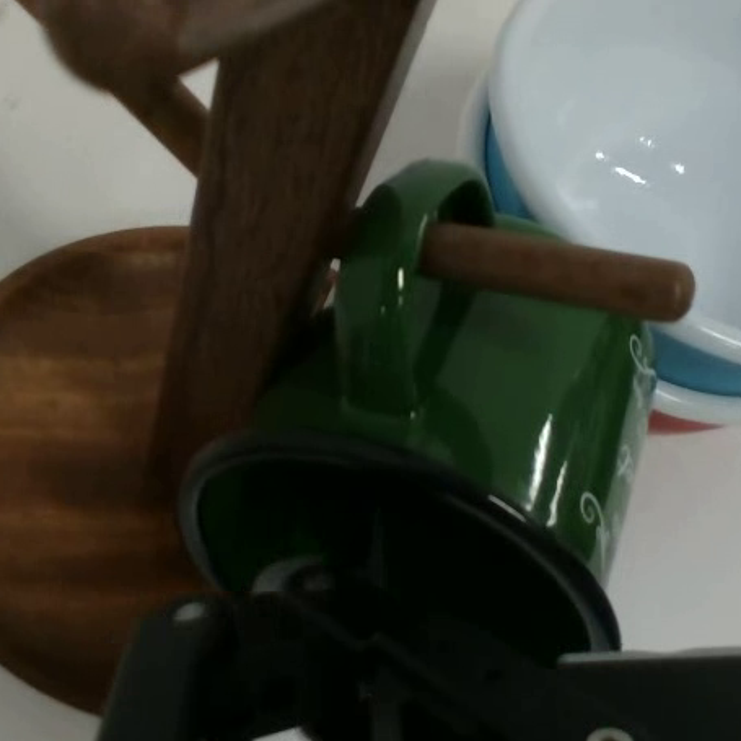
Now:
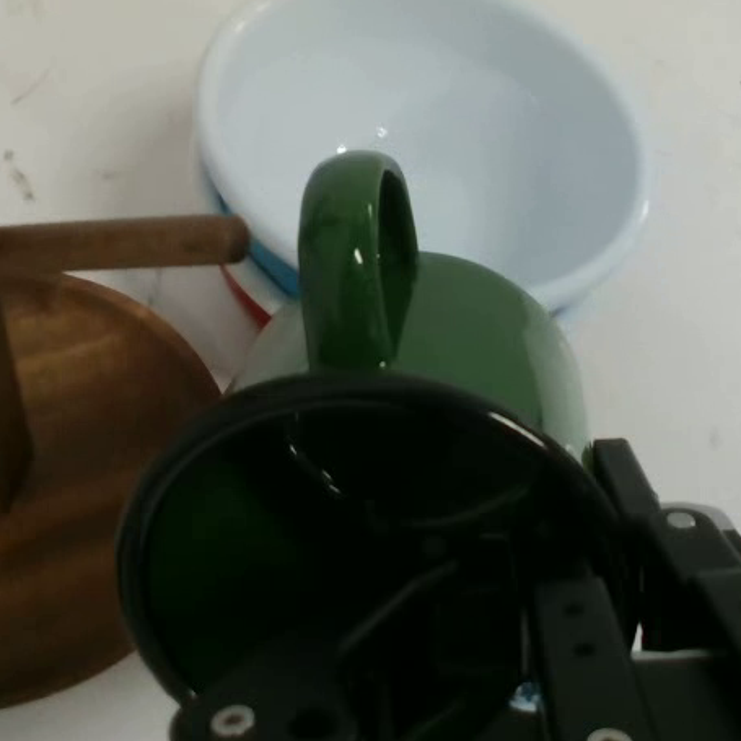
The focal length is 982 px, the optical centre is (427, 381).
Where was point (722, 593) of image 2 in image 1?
on the gripper
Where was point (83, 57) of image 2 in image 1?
hidden
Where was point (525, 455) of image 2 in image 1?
moved
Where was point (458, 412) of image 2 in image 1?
moved
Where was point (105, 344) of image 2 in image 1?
hidden
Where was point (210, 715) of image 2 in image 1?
on the gripper
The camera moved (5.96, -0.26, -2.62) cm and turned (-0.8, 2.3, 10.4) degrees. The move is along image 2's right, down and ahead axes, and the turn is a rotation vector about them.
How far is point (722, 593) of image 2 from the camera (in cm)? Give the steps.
Match in image 1: it moves with the camera, so can't triangulate
Depth ≈ 12.1 cm
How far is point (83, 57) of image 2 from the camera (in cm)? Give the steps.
Match in image 1: hidden, so can't triangulate
Depth ≈ 36.9 cm
